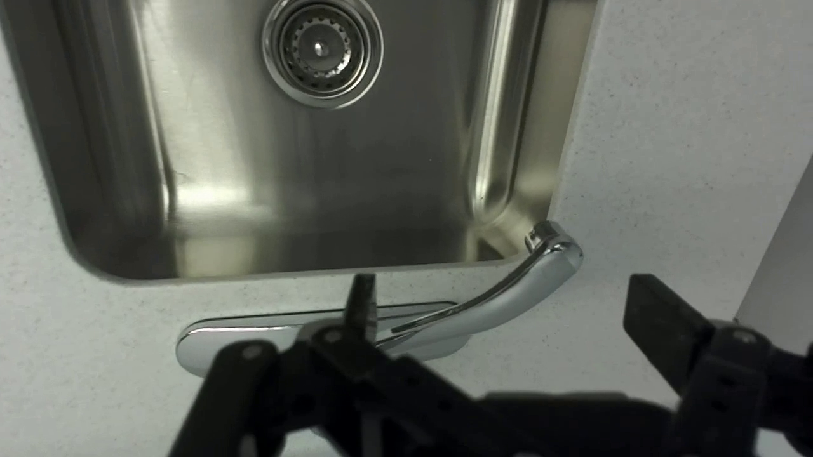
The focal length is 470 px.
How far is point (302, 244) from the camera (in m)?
0.482
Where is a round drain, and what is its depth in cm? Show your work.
Pixel: (322, 43)
Edge pixels: (263, 54), (382, 54)
Size in pixels = 382 − 263 = 119 px
True size ≈ 12.0 cm
Depth = focal length × true size ÷ size in pixels = 470 × 12.0 ÷ 119 = 47.4 cm
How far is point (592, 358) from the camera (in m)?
0.507
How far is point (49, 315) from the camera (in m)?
0.359
